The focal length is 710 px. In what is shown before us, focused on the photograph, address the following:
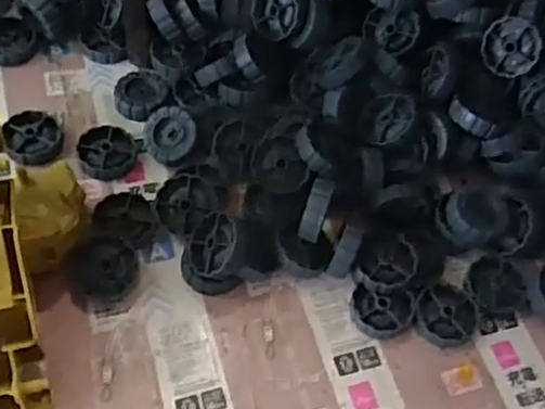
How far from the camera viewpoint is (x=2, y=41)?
0.526m

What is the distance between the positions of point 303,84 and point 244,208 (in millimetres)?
99

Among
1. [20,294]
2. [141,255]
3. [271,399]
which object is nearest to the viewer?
[20,294]

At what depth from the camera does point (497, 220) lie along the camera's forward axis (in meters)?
0.445

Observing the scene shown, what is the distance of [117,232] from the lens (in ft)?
1.457

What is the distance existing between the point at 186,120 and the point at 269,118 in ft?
0.194

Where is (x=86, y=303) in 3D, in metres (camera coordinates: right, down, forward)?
(-0.110, 0.058, 0.425)

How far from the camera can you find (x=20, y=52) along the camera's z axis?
1.733ft

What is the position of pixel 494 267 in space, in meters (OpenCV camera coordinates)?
(0.143, 0.040, 0.452)

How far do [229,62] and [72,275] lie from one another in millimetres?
175

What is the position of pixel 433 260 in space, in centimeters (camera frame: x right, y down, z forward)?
(10.3, 3.6, 45.0)

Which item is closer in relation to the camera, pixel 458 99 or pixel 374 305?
pixel 374 305

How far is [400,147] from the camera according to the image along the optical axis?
1.530 feet

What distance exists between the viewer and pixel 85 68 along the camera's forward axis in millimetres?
534

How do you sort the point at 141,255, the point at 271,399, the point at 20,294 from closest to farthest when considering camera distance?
the point at 20,294
the point at 271,399
the point at 141,255

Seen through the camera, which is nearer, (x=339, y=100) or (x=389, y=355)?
(x=389, y=355)

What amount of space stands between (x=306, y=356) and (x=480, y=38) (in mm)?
253

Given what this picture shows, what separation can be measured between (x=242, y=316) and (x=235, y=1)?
0.221m

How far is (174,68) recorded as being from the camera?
515 mm

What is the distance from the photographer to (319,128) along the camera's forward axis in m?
0.469

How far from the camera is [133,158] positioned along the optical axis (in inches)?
18.85

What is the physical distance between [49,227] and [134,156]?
0.095 m

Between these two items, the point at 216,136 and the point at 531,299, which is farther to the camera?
the point at 216,136
